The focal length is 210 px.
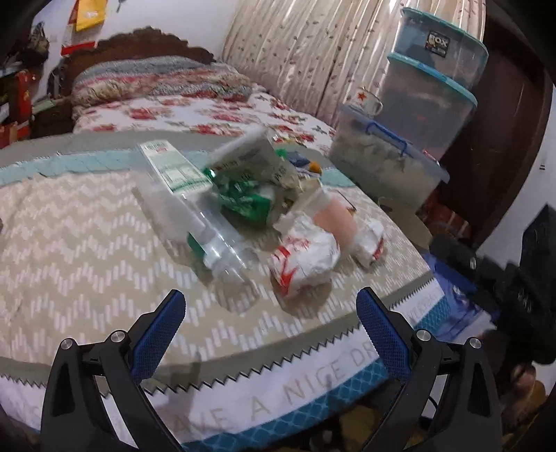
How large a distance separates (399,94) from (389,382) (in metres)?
0.806

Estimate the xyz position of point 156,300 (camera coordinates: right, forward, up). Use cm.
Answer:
(-9.8, 15.5, -5.6)

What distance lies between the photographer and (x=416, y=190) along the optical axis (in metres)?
0.569

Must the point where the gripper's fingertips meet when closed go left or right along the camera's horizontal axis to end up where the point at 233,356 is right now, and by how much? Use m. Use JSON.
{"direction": "left", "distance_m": 0.031}

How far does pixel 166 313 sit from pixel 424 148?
802mm

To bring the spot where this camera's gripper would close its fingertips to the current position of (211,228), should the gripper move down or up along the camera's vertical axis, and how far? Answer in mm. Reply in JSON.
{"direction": "up", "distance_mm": 39}

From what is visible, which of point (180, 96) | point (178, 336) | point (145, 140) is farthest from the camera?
point (180, 96)

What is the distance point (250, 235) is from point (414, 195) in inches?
23.87

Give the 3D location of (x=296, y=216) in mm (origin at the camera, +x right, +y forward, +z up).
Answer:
(23, 212, 17)

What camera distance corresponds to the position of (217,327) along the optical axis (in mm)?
160

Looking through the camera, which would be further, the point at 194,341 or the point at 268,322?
the point at 268,322

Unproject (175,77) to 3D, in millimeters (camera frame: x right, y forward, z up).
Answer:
(-769, 1220, 1235)

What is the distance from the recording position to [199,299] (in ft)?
0.564

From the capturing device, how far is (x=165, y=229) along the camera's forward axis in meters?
0.214

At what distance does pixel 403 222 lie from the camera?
1.963 feet

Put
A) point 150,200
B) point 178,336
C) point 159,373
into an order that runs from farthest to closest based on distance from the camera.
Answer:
1. point 150,200
2. point 178,336
3. point 159,373

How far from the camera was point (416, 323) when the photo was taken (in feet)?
0.765

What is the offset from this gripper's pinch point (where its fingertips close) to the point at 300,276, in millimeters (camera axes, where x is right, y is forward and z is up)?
(24, 44, -2)

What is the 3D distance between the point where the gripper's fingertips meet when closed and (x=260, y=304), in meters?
0.069

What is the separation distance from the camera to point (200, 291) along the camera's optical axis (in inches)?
7.02

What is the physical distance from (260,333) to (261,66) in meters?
2.073

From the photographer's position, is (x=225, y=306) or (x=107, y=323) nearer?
(x=107, y=323)

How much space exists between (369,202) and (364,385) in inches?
16.16

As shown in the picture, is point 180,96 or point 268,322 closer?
point 268,322

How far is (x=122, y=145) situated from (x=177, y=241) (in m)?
0.294

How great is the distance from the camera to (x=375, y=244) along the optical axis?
263mm

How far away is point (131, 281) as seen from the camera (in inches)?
6.14
